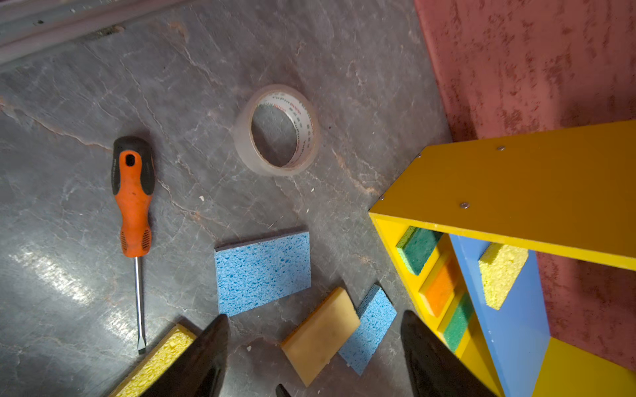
(1) What is the maximum extent of the blue sponge at (263, 270), in cm? Roughly is fine. Tell me briefly.
Solution: close to 12 cm
(2) open gripper how much for the blue sponge at (263, 270), in cm? Roughly is fine. Tell me briefly.
Solution: Something like 8 cm.
(3) How far into the scene is the green-topped sponge at (418, 242), counting from the camera, in cm? Roughly is fine. Tell me briefly.
Solution: Roughly 42 cm from the viewpoint.
